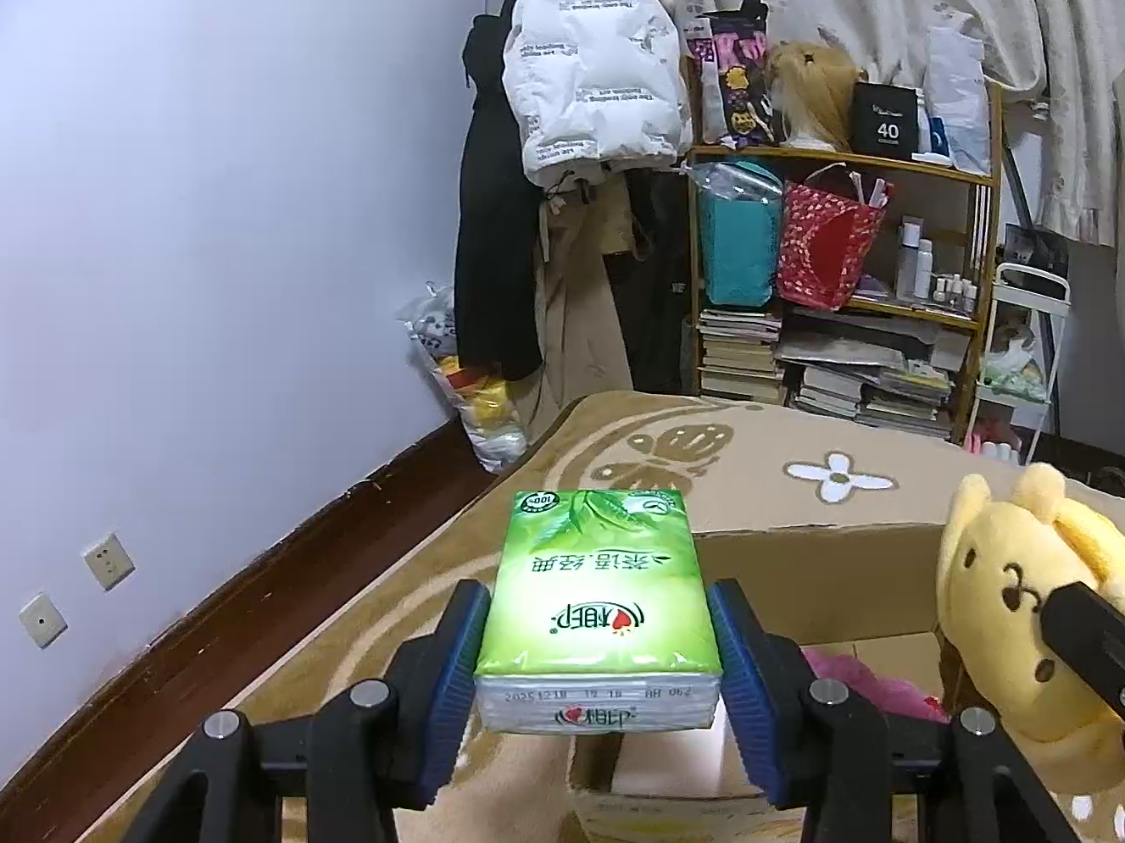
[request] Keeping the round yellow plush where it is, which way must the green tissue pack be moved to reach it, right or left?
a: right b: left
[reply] a
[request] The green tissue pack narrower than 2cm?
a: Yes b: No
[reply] b
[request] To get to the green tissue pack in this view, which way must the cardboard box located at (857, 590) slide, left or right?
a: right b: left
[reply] b
